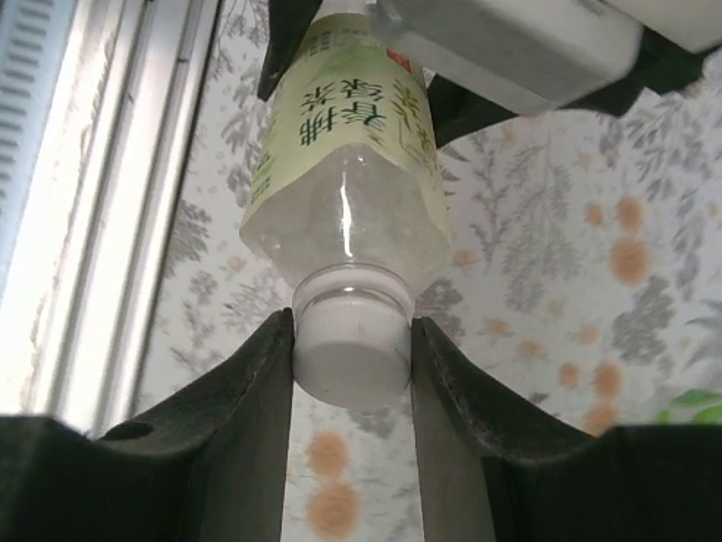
What's the camera depth reading for the white cap at pixel (355, 342)? Use centimetres. Digits only.
14.2
What depth would a depth sensor at the camera report for point (147, 310)? Use centimetres. Digits only.
38.9
From where this photo was taken, how far away is point (429, 147)? Use centimetres. Digits only.
18.4
How long would a straight line from point (147, 310) to point (13, 169) be? Use centimetres. Digits only.
12.4
For this image, determine the depth of point (548, 40). Use centimetres. Digits only.
8.9
Camera-to-point (410, 435) range? Use centimetres. Digits only.
44.1
Next: point (430, 406) or point (13, 169), which is closer to the camera?
point (430, 406)
Checking: how far is point (432, 38) from my camera right now? Use centimetres. Digits only.
9.5
